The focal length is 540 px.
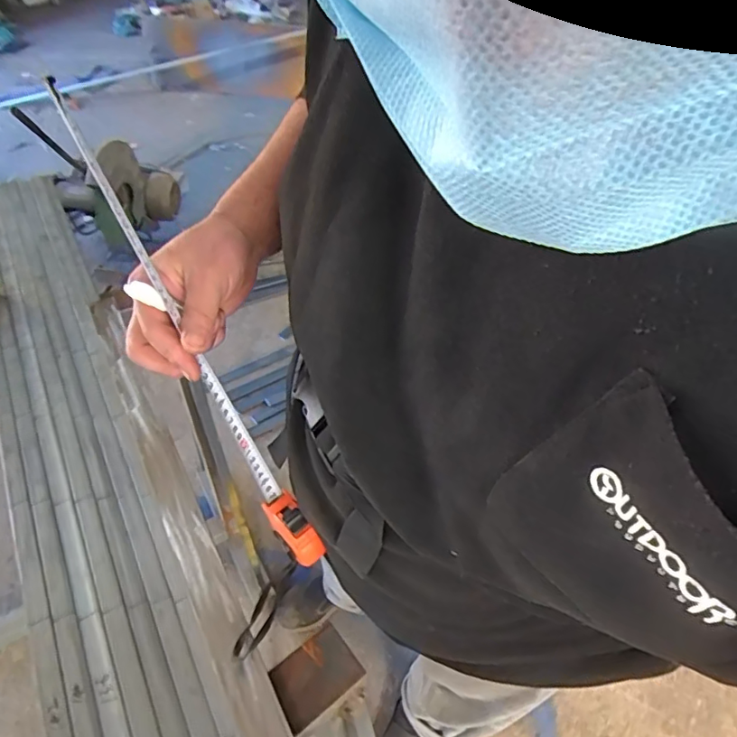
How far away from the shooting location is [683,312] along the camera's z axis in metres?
0.18

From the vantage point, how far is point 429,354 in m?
0.28

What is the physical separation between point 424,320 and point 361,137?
0.313 feet

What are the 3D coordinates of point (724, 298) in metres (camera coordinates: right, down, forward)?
(0.116, -0.023, 0.176)

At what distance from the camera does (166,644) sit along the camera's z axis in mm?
487

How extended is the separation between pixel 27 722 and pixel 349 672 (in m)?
1.08

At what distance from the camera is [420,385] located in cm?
28.7

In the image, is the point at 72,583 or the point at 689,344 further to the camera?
the point at 72,583

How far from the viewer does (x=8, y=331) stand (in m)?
0.77

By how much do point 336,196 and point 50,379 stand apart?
1.904 feet

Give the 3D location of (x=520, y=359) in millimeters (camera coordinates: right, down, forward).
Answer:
(67, -4, 238)

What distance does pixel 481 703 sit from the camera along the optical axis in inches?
25.61

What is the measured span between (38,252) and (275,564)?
3.010 feet

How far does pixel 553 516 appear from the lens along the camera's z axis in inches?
9.49

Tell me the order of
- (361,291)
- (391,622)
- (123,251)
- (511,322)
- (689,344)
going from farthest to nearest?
(123,251), (391,622), (361,291), (511,322), (689,344)

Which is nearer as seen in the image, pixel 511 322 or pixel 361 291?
pixel 511 322

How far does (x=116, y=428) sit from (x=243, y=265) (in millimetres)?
327

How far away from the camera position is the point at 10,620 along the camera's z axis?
4.052ft

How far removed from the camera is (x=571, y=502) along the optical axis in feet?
0.76

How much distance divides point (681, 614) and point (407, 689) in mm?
1024

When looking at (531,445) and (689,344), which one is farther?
(531,445)

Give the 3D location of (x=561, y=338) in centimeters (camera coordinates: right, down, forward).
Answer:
(7.8, -1.2, 21.9)

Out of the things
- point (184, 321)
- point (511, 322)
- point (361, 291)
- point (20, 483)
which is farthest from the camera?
point (20, 483)
